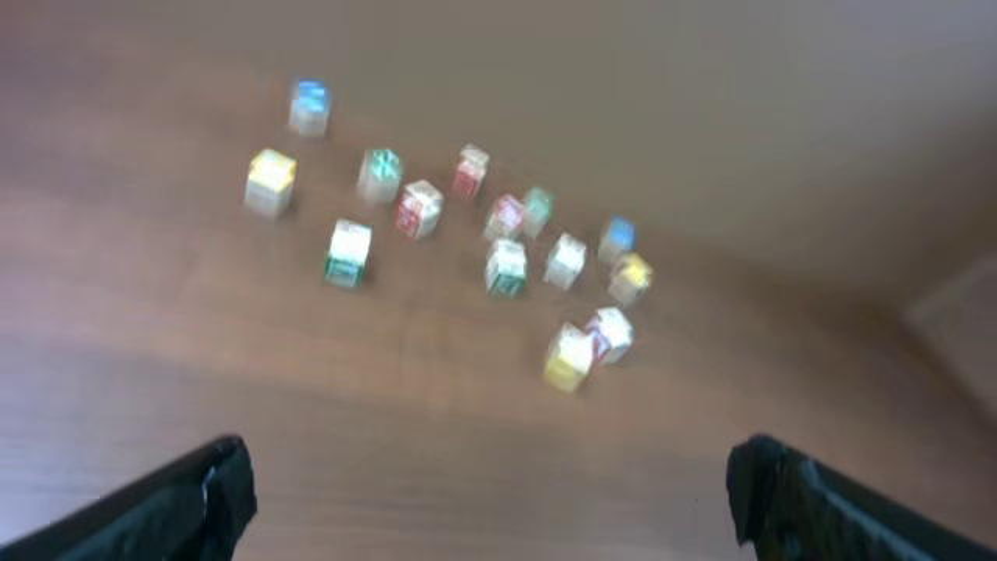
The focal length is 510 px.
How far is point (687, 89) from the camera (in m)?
0.62
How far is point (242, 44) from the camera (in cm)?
55.0
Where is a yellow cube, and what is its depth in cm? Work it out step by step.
Position in the image: (631, 275)
Edges: (611, 295), (644, 262)
Apparent size = sqrt((644 - 611)**2 + (295 - 262)**2) = 47 px
Real size ~ 5.5 cm
Distance from the camera = focal length * real size / apparent size = 510 * 5.5 / 47 = 59.7 cm
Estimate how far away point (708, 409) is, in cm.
50.8
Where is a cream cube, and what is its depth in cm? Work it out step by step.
Position in the image: (271, 169)
Edges: (264, 215), (276, 152)
Apparent size = sqrt((276 - 264)**2 + (215 - 152)**2) = 64 px
Real size ~ 5.8 cm
Distance from the camera = focal length * real size / apparent size = 510 * 5.8 / 64 = 46.2 cm
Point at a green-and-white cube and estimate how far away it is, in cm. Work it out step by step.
Position in the image: (351, 236)
Edges: (339, 285), (356, 224)
Apparent size = sqrt((356 - 339)**2 + (285 - 224)**2) = 63 px
Real size ~ 5.4 cm
Distance from the camera = focal length * real size / apparent size = 510 * 5.4 / 63 = 43.7 cm
